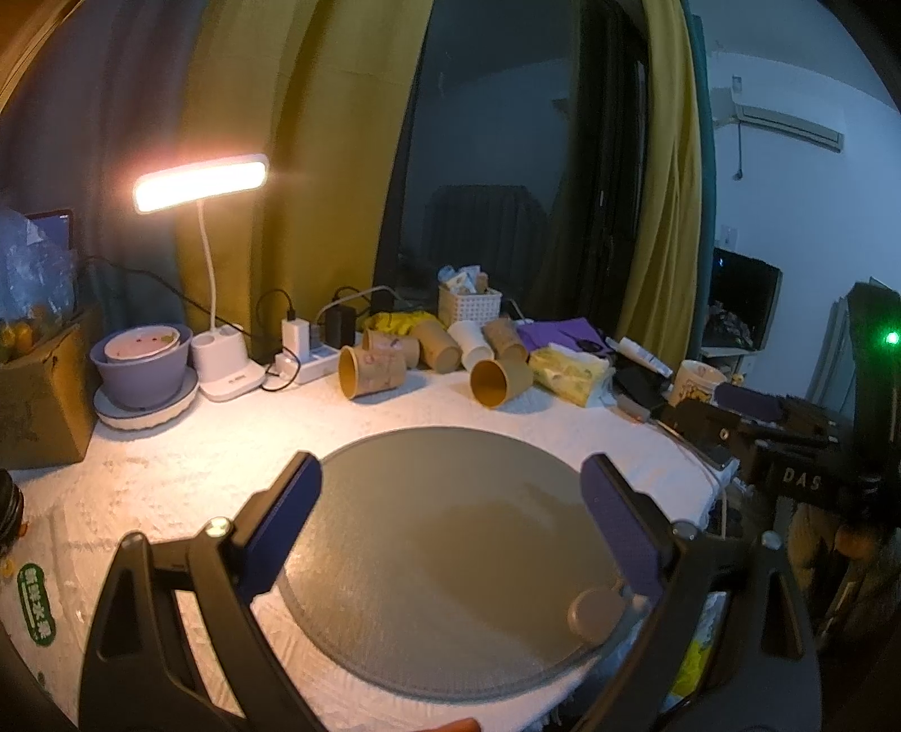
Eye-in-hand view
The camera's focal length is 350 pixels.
A grasp on the plain brown paper cup seen at (442, 354) requires a jaw opening of about 5.8cm.
The longest side of the plain brown paper cup seen at (442, 354) is approximately 10.2cm.
By my estimate, the white cup seen at (464, 331) is 60.0cm from the camera.
